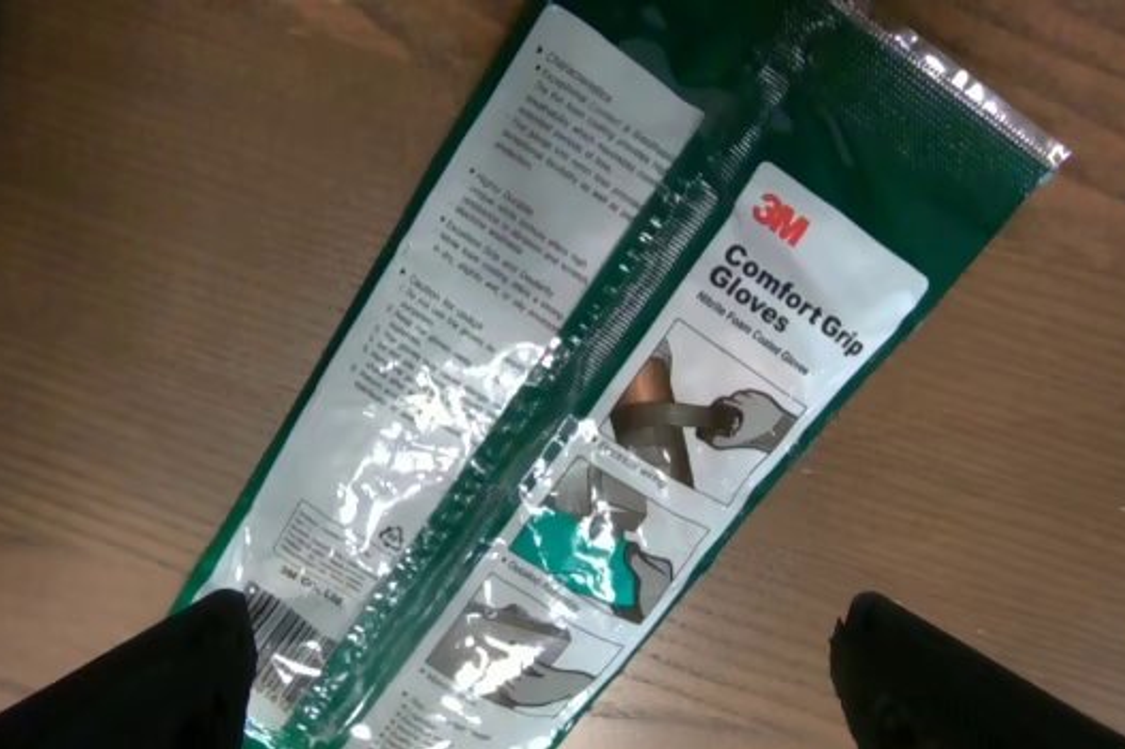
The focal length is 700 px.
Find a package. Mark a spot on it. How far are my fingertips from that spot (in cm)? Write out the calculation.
Where the fingertips would meet: pixel (532, 630), depth: about 9.5 cm
Package: pixel (731, 173), depth: about 17.9 cm
Forward = object depth - fingertip depth = 17.9 - 9.5 = 8.4 cm
Right of the fingertips: about 5.1 cm
Down from the fingertips: about -8.9 cm
Distance = sqrt(forward^2 + right^2 + down^2) = sqrt(8.4^2 + 5.1^2 + (-8.9)^2) = 13.3 cm
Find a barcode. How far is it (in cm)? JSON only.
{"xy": [293, 647], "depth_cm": 22.4}
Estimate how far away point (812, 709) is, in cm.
24.1
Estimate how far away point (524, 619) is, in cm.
21.4
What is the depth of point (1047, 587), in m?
0.223
